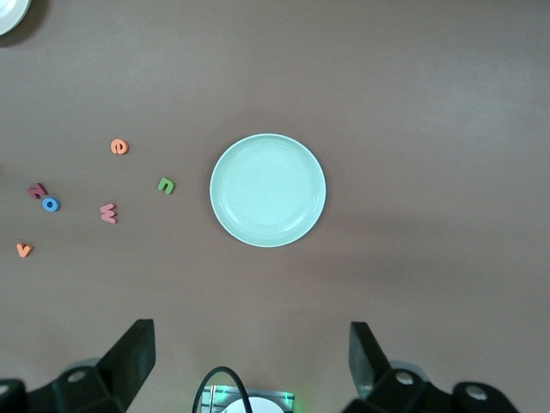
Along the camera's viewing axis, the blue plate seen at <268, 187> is 0.59 meters out.
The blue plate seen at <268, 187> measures 0.20 meters across.
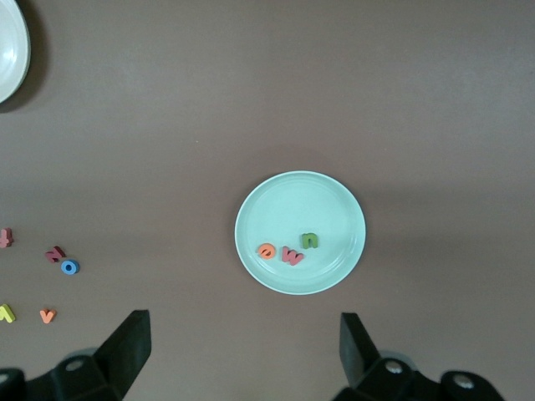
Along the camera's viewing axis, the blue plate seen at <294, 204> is 0.50 meters out.
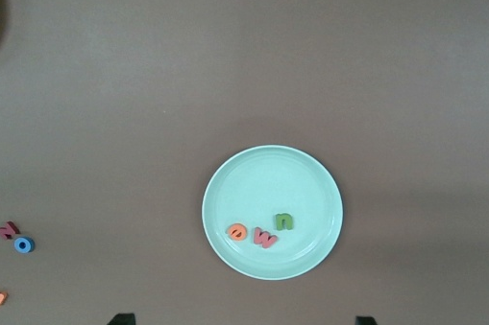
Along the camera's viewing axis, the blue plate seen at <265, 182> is 0.53 meters out.
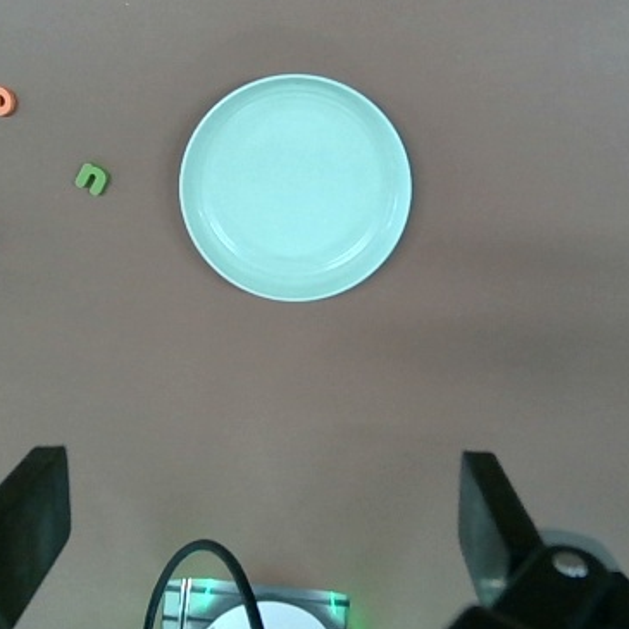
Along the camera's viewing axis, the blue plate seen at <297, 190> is 0.59 meters out.
